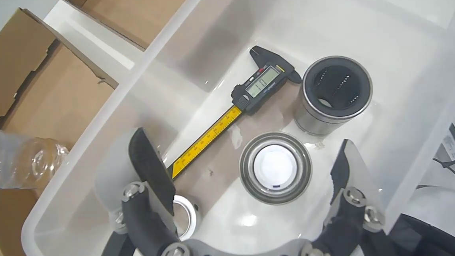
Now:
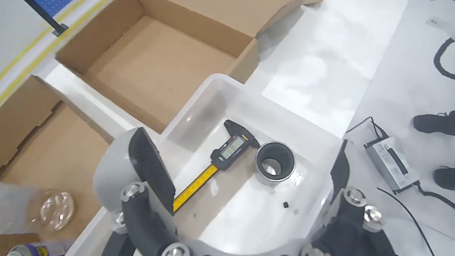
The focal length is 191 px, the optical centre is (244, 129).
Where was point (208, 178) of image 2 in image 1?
[229, 124]
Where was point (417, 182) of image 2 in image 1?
out of view
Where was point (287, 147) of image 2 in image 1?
[356, 65]
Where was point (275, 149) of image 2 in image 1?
[336, 69]
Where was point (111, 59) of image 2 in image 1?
out of view
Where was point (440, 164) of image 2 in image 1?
out of view
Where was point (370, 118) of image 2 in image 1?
hidden
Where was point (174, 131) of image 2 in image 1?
[174, 42]
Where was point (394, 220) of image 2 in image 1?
[449, 195]
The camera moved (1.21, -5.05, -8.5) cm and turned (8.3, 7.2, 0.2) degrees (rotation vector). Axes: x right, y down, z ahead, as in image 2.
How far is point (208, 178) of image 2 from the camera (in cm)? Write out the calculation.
Match in image 1: (229, 124)
Lens distortion: small
With the camera's turn undone = (229, 124) rotated by (-8.3, -7.2, -0.2) degrees = (204, 152)
Disparity in y = 152 − 178 = -26 px
Pixels from centre = 152 − 129 = 23 px
Depth = (focal length × move down − pixels from centre × move ahead) / disparity = (191 × (-5.05) − 23 × (-8.5)) / (-26) = (-964.55 − (-195.5)) / (-26) = -769.05 / (-26) = 29.6 cm
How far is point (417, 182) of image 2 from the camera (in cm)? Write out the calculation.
Match in image 1: out of view, so can't triangulate
Depth ≈ 88.4 cm
